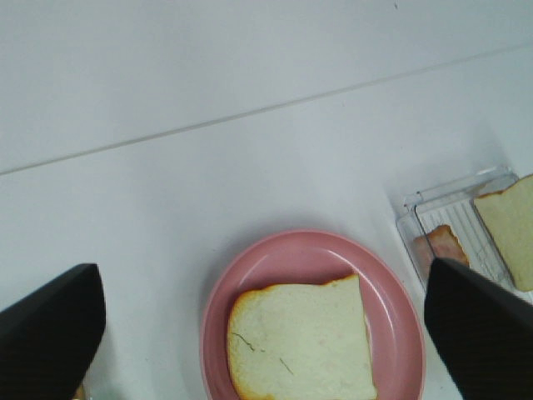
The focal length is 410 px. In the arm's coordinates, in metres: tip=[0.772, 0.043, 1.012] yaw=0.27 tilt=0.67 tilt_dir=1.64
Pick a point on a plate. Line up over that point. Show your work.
Plate: pixel (317, 257)
Spot straight below the gripper: (212, 300)
Gap right in the image: about 0.105 m
Gap up in the image: about 0.042 m
Image right, in the arm's axes = (cos(yaw), sin(yaw)) = (cos(0.27), sin(0.27)) = (0.964, 0.267)
Image up, in the arm's axes = (-sin(yaw), cos(yaw)) = (-0.267, 0.964)
Move = gap right * image right + gap up * image up = 0.105 * (0.964, 0.267) + 0.042 * (-0.267, 0.964) = (0.090, 0.069) m
New position = tip + move = (0.772, 0.043) + (0.090, 0.069) = (0.862, 0.112) m
Distance to move = sqrt(0.090^2 + 0.069^2) = 0.113 m
Lined up to begin with (within 0.02 m)? 0.113 >= 0.02, so no
